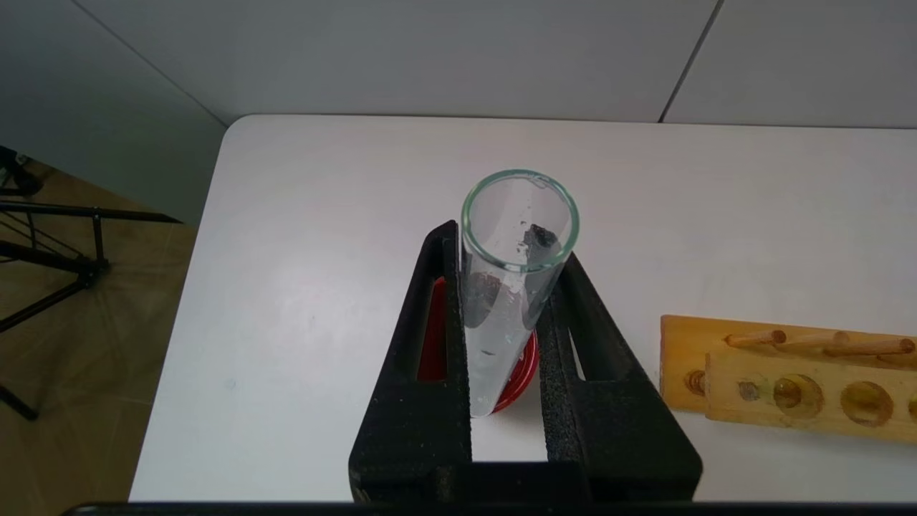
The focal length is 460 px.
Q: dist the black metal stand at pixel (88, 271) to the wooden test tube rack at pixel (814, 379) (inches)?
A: about 64.4 inches
